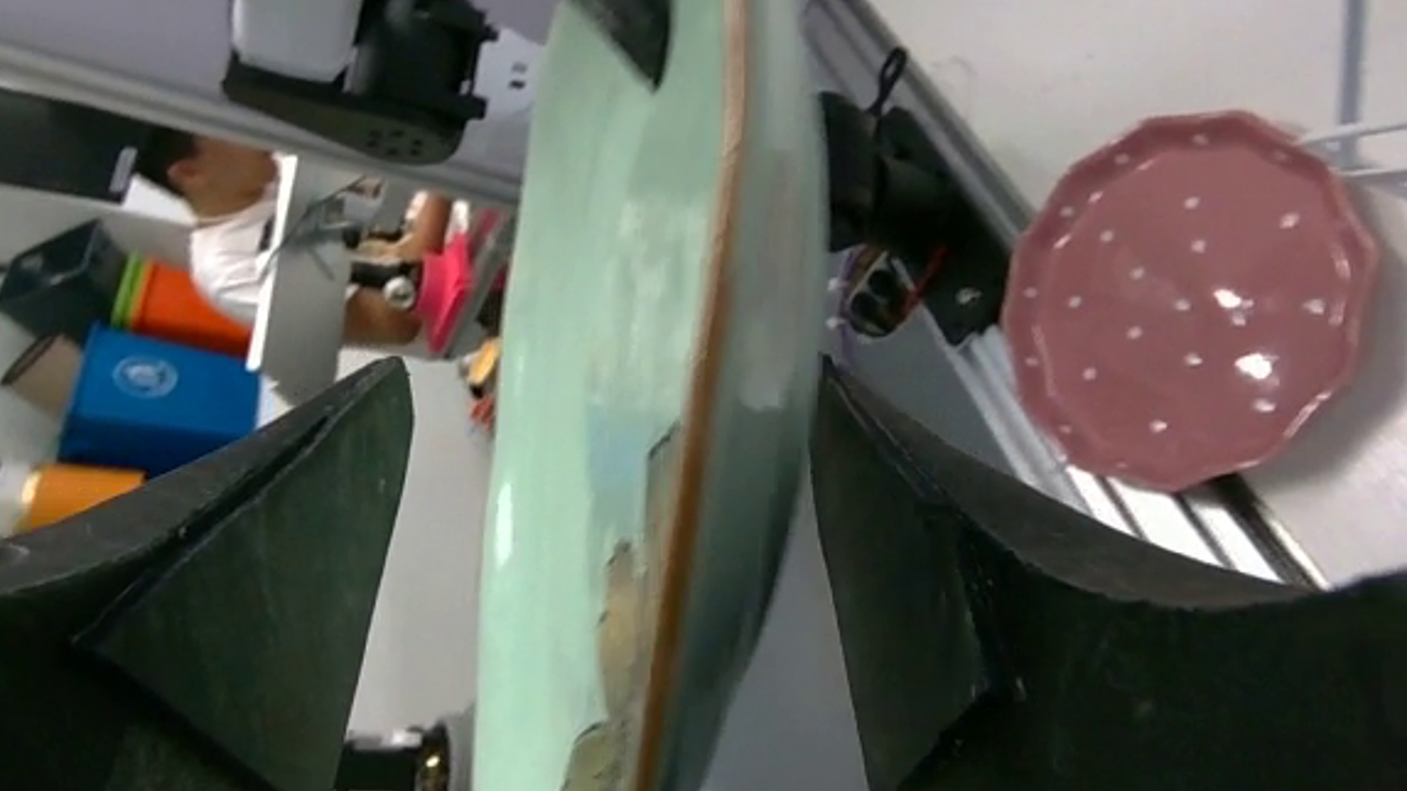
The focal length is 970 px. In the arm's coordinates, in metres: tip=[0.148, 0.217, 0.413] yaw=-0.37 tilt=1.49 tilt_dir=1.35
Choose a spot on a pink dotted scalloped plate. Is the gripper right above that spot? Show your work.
Pink dotted scalloped plate: at (1192, 276)
Spot straight below the gripper: right of the picture
Error right in the picture ≈ -0.118 m
Error up in the picture ≈ 0.180 m
Picture right, in the arm's axes = (cos(yaw), sin(yaw)) = (cos(-0.37), sin(-0.37)) = (0.932, -0.362)
Picture up, in the arm's axes = (-sin(yaw), cos(yaw)) = (0.362, 0.932)
Move = error right × picture right + error up × picture up = -0.118 × (0.932, -0.362) + 0.180 × (0.362, 0.932) = (-0.045, 0.210) m
New position = tip + move = (0.148, 0.217) + (-0.045, 0.210) = (0.103, 0.427) m
Distance to move = √((-0.045)² + 0.210²) = 0.215 m
Lined up (within 0.02 m)? 0.215 ≥ 0.02, so no
